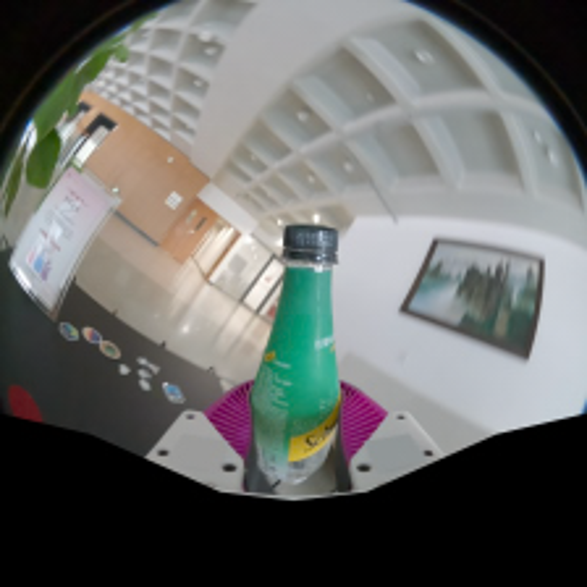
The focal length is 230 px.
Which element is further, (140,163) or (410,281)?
(140,163)

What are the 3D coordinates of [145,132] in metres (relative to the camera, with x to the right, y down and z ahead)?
(-4.677, -5.056, 4.565)

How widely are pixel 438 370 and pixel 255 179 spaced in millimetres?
5385

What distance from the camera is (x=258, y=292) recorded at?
7.691m

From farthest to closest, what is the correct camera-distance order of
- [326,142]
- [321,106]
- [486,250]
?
1. [326,142]
2. [321,106]
3. [486,250]

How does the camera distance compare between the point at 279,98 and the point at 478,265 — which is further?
the point at 279,98

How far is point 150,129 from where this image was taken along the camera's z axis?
15.219 ft

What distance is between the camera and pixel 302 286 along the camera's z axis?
99mm

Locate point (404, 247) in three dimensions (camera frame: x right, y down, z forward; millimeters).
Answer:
(1514, -615, 2829)

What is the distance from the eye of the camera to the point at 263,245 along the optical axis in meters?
7.631

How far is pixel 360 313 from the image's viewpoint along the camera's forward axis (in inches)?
108.76

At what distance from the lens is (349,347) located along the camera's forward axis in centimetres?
258.1

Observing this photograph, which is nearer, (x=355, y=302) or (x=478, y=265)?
(x=478, y=265)

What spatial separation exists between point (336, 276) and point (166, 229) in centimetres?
532.6

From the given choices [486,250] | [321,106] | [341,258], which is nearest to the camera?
[486,250]

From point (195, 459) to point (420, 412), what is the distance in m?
1.944

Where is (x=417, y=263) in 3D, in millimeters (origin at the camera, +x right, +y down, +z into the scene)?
(1536, -364, 2529)

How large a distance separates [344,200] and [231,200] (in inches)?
175.82

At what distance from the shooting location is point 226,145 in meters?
4.008

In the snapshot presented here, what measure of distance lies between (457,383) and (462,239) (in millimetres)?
1713

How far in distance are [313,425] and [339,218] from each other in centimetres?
523.4

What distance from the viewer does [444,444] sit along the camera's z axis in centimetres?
110.3

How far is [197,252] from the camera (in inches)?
264.98
